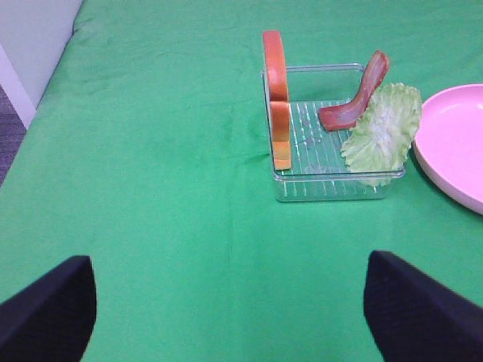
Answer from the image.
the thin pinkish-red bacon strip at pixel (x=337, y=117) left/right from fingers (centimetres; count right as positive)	14.8
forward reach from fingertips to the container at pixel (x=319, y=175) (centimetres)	27.6
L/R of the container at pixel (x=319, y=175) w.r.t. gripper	right
